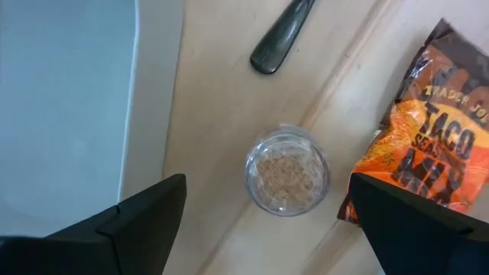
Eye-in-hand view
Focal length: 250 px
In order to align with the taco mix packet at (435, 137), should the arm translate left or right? Right
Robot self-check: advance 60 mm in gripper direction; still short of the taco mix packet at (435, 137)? No
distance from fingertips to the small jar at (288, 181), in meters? 0.010 m
